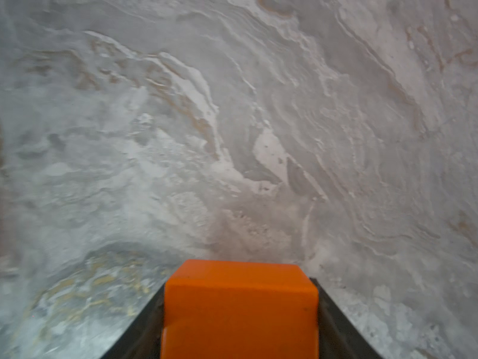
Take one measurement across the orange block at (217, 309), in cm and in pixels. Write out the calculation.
Real size ≈ 5.8 cm
Opposite edges: (164, 309), (317, 309)
Apparent size = 317 - 164 = 153 px
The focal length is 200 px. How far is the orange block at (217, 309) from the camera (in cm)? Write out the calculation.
Depth = focal length * real size / apparent size = 200 * 5.8 / 153 = 7.6 cm
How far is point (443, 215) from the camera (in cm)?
13.5
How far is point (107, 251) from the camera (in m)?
0.127
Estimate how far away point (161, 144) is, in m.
0.136
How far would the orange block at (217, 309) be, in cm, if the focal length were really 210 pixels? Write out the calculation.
Depth = focal length * real size / apparent size = 210 * 5.8 / 153 = 8.0 cm
